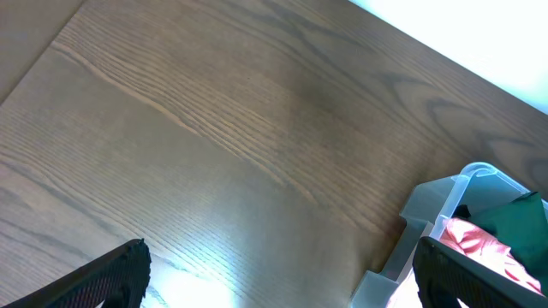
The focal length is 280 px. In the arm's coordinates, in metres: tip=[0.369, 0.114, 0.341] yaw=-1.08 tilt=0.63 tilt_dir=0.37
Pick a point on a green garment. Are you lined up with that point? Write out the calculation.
Green garment: at (515, 221)
Going straight down, the gripper lands at: (252, 212)
Offset right in the image ≈ 0.309 m
Offset up in the image ≈ -0.002 m
Image right, in the arm's axes = (cos(yaw), sin(yaw)) = (cos(-1.08), sin(-1.08)) = (0.471, -0.882)
Image up, in the arm's axes = (-sin(yaw), cos(yaw)) = (0.882, 0.471)
Move = offset right * image right + offset up * image up = 0.309 * (0.471, -0.882) + (-0.002) * (0.882, 0.471) = (0.144, -0.273) m
New position = tip + move = (0.369, 0.114) + (0.144, -0.273) = (0.513, -0.159) m
Length of the move = sqrt(0.144^2 + (-0.273)^2) = 0.309 m
Lined up (within 0.02 m)? 0.309 >= 0.02, so no
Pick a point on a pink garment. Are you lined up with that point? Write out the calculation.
Pink garment: at (465, 238)
Going straight down, the gripper lands at: (252, 212)
Offset right in the image ≈ 0.258 m
Offset up in the image ≈ -0.023 m
Image right, in the arm's axes = (cos(yaw), sin(yaw)) = (cos(-1.08), sin(-1.08)) = (0.471, -0.882)
Image up, in the arm's axes = (-sin(yaw), cos(yaw)) = (0.882, 0.471)
Move = offset right * image right + offset up * image up = 0.258 * (0.471, -0.882) + (-0.023) * (0.882, 0.471) = (0.101, -0.238) m
New position = tip + move = (0.369, 0.114) + (0.101, -0.238) = (0.470, -0.124) m
Length of the move = sqrt(0.101^2 + (-0.238)^2) = 0.259 m
Lined up (within 0.02 m)? 0.259 >= 0.02, so no
